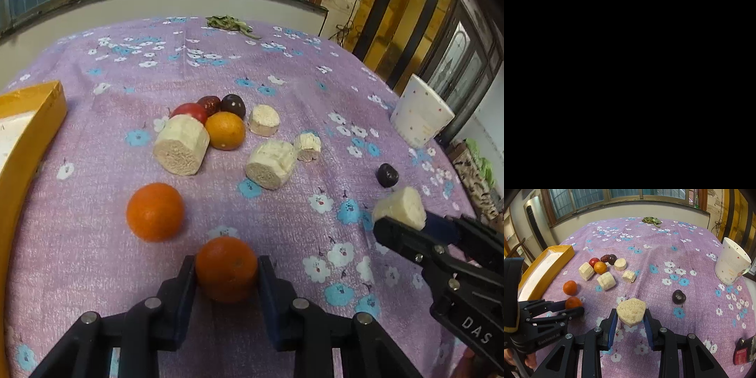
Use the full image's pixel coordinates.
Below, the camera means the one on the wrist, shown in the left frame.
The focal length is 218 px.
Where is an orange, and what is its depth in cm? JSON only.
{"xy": [226, 269], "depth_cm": 9.8}
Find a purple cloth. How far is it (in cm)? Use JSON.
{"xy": [264, 78], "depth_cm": 25.2}
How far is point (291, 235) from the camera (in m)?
0.144
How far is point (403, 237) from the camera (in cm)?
9.2
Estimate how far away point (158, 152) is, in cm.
14.4
